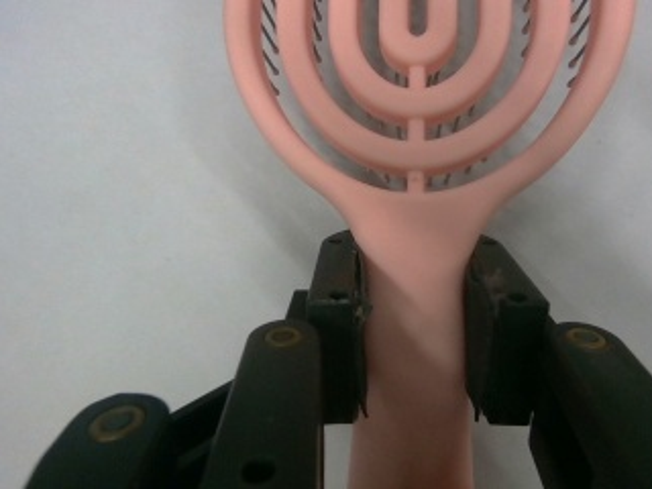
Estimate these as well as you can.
Camera-to-spot at 115,70 range, in cm? Just the number. -> 12.7
For this image, determine the depth of the spot at 571,365. [cm] Just the number. -> 5.9
distance camera the spot at 153,131
[cm] Just the number. -> 12.5
If I drew a straight line from the spot at 233,341 to the spot at 204,202, how long would it be, in cm? Just the number. -> 3.8
